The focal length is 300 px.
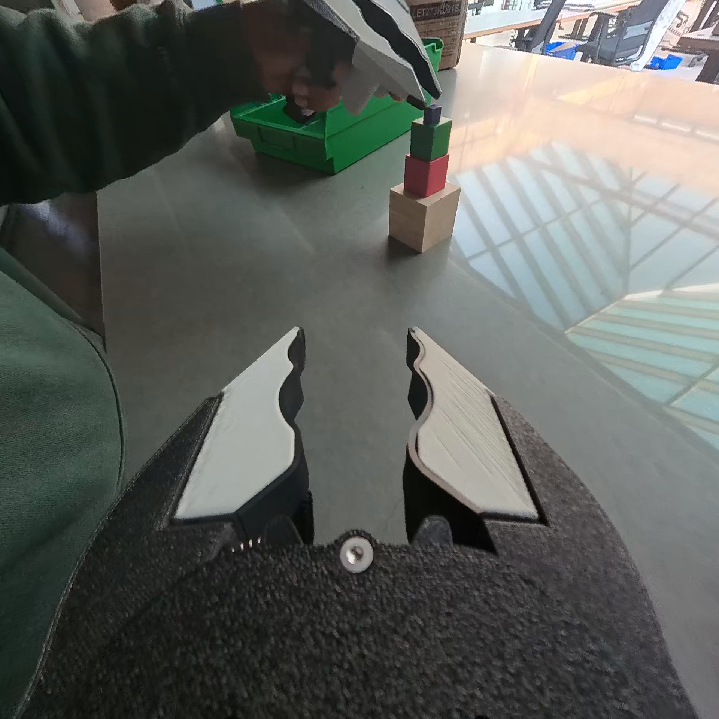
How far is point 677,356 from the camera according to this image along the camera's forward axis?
0.738 feet

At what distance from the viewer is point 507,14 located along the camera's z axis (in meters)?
2.898

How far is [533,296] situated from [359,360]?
170 millimetres

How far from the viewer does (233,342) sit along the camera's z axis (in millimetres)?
262

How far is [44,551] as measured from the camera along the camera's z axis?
0.457 feet

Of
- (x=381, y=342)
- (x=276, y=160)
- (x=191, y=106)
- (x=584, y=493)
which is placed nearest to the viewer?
(x=584, y=493)

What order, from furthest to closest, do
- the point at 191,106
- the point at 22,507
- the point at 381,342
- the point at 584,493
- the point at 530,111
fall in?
1. the point at 530,111
2. the point at 191,106
3. the point at 381,342
4. the point at 22,507
5. the point at 584,493

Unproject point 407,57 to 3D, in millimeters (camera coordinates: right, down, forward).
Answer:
(40, -246, 246)

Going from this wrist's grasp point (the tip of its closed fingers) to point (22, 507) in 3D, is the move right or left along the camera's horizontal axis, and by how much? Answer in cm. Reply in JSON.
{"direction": "left", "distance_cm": 14.8}

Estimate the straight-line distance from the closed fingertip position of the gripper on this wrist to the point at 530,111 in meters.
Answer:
0.662

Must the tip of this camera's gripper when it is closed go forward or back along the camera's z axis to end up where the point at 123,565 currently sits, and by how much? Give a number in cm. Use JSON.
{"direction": "back", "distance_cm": 9.9}

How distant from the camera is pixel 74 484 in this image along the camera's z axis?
15.9 centimetres

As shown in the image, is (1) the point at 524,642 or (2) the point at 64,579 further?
(2) the point at 64,579

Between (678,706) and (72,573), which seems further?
(72,573)

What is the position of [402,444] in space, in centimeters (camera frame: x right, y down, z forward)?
(2.8, 5.6, 19.9)

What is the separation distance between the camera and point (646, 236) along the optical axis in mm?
311

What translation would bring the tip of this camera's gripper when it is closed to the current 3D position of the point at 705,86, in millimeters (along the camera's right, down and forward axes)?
(640, -490, 406)

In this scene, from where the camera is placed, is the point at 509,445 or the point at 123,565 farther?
the point at 509,445

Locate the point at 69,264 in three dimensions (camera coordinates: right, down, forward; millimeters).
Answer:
(-1807, -591, 1877)

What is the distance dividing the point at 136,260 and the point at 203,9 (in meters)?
0.240

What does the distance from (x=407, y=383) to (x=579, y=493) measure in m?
0.162

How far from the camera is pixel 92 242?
2019mm

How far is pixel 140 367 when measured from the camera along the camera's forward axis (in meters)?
0.252

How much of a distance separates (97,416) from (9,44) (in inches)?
11.54

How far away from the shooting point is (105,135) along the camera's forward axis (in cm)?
27.6

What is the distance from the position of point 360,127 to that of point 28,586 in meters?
0.547

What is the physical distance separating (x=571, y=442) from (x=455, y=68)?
968 mm
